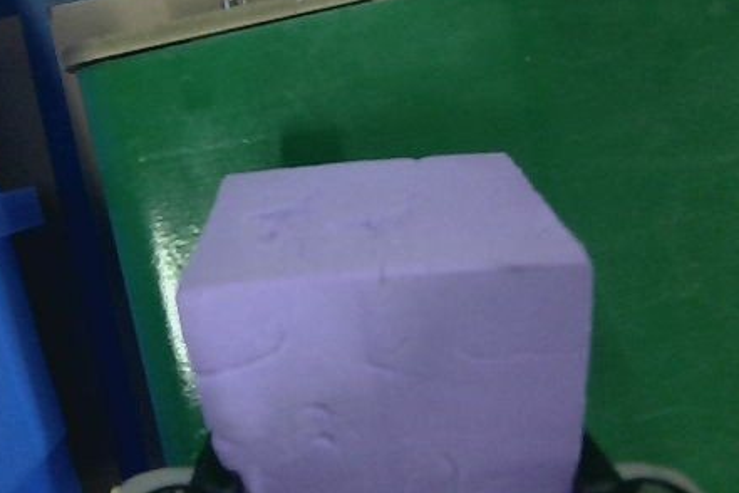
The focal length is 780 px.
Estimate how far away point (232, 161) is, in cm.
19.7
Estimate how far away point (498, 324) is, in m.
0.123
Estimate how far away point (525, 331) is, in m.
0.123
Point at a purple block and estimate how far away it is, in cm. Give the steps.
Position in the image: (387, 312)
Opposite edges: (190, 351), (587, 351)
Apparent size = 587 − 190 = 397 px
Physical size ≈ 6.4 cm
Depth = focal length × physical size ÷ apparent size = 780 × 6.4 ÷ 397 = 12.6 cm
